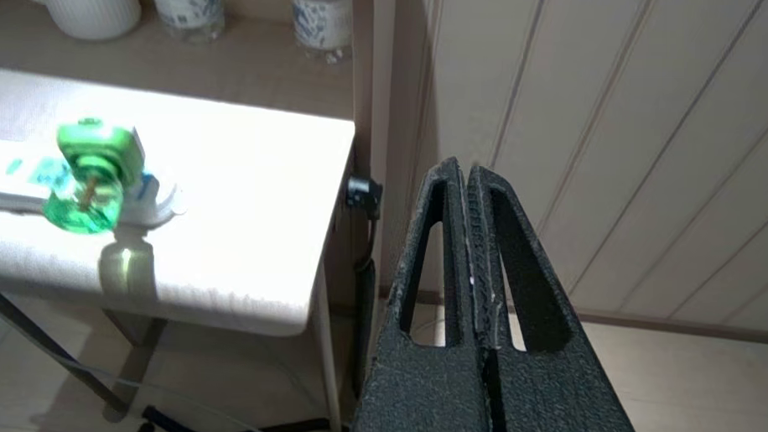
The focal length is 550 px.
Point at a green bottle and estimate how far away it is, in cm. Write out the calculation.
Position in the image: (101, 148)
Endpoints: (84, 232), (105, 123)
Apparent span = sqrt((105 - 84)^2 + (232 - 123)^2) = 111 px
Actual span: about 8.1 cm
Distance from the camera = focal length * actual span / apparent span = 550 * 8.1 / 111 = 40.1 cm
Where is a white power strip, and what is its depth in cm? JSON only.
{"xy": [11, 171], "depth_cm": 45.8}
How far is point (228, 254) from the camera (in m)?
0.462
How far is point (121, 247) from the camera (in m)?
0.452
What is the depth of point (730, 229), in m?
0.813
